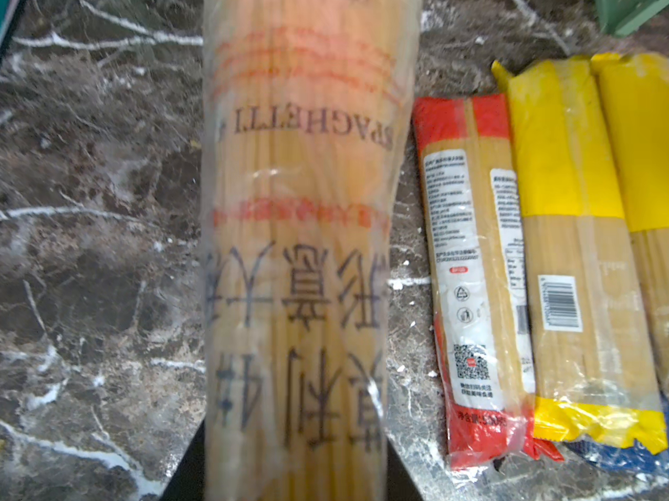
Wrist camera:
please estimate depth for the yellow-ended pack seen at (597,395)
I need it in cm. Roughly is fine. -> about 25 centimetres
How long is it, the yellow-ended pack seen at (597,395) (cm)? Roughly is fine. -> about 29 centimetres
